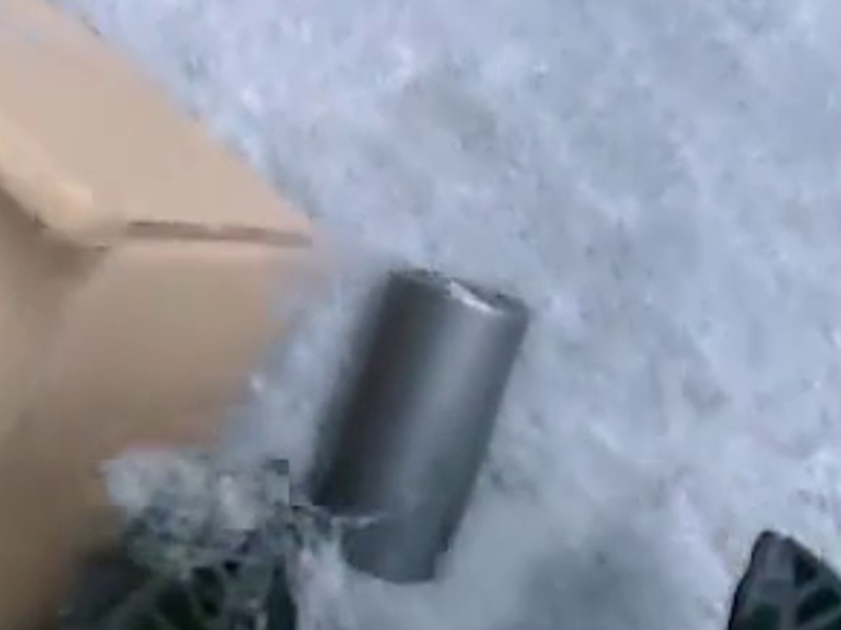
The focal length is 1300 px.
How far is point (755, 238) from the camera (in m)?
0.145
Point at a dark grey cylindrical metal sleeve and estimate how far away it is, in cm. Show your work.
Pixel: (411, 420)
Endpoints: (358, 566), (465, 282)
Span in the image = √((465 − 358)² + (566 − 282)²) = 303 px
Physical span ≈ 3.5 cm
Distance = focal length × physical span ÷ span in the image = 1300 × 3.5 ÷ 303 = 15.0 cm
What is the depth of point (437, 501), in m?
0.147
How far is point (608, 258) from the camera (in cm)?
15.1
